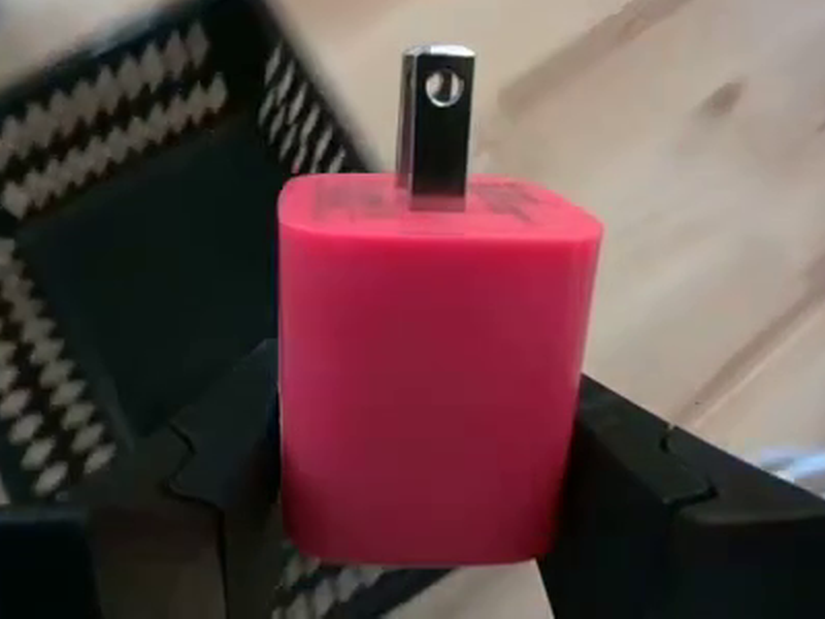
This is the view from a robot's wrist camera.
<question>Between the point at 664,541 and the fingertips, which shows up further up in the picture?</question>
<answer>In the picture, the fingertips appear further up.</answer>
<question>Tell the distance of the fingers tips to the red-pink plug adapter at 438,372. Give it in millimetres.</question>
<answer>About 38 mm from the red-pink plug adapter at 438,372.</answer>
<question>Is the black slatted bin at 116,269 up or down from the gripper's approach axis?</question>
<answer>In the gripper's own frame, pointing straight at the black slatted bin at 116,269 requires the gripper to move down.</answer>
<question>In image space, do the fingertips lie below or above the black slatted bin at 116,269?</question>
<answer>In the image, the fingertips are below the black slatted bin at 116,269.</answer>
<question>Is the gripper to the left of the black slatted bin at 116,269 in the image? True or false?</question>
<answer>False.</answer>
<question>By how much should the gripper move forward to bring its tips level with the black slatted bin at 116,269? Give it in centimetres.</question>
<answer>14 cm forward.</answer>
